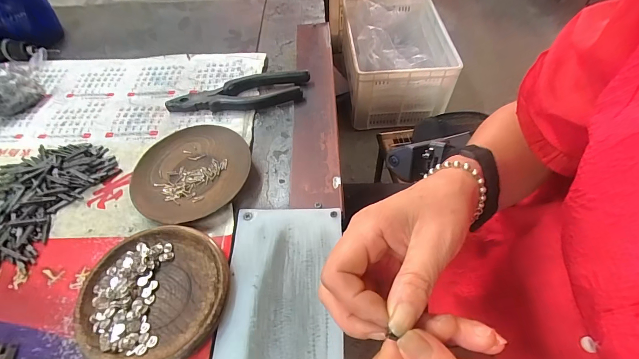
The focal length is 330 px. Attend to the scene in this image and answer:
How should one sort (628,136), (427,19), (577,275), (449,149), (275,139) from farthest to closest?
1. (427,19)
2. (275,139)
3. (449,149)
4. (577,275)
5. (628,136)

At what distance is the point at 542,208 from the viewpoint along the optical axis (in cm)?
33.6

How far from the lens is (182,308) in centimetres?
25.7

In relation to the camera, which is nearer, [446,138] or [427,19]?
[446,138]

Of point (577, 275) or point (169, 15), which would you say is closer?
point (577, 275)

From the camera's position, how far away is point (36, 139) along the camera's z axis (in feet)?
1.259

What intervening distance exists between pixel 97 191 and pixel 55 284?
0.096m

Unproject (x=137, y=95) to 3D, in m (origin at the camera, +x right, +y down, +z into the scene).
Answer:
(-0.235, -0.109, 0.424)

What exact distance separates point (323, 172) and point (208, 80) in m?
0.220

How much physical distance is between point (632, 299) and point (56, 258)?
17.21 inches

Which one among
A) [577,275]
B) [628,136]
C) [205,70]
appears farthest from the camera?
[205,70]

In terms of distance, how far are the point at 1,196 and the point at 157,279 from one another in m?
0.207

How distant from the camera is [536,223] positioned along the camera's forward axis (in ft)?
1.081

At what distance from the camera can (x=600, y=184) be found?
21.6 centimetres

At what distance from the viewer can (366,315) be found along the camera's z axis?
0.604ft

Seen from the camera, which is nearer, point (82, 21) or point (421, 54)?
point (82, 21)

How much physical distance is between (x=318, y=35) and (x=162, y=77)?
22.4cm

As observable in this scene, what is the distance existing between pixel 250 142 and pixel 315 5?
30.4 cm

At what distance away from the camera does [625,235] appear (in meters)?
0.206

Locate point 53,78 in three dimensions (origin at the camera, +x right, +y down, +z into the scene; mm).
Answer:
(-366, -139, 452)

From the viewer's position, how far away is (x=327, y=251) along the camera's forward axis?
0.278 metres

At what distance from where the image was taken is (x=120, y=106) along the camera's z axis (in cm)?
40.9

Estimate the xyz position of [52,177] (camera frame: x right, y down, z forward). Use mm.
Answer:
(-274, -2, 337)
